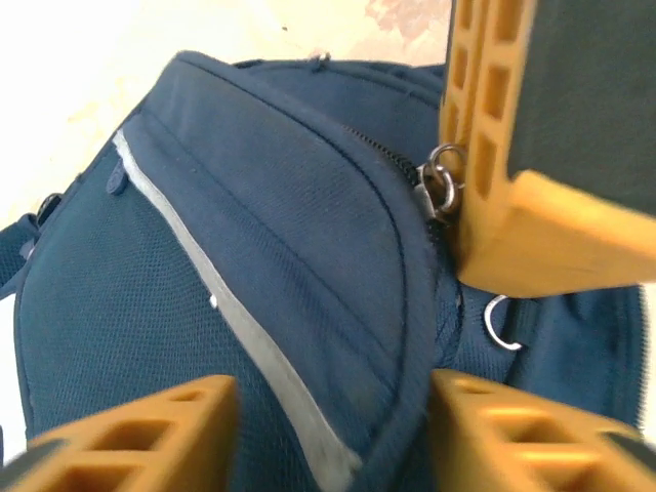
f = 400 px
### Say the depth of pixel <145, 36>.
approx. 482 mm

### How far does the camera sit from pixel <235, 44>?
approx. 409 mm

### how much deeper in the frame is pixel <58, 174> than pixel <443, 473>
approx. 338 mm

### what is distance between pixel <145, 36> and pixel <336, 51>
approx. 276 mm

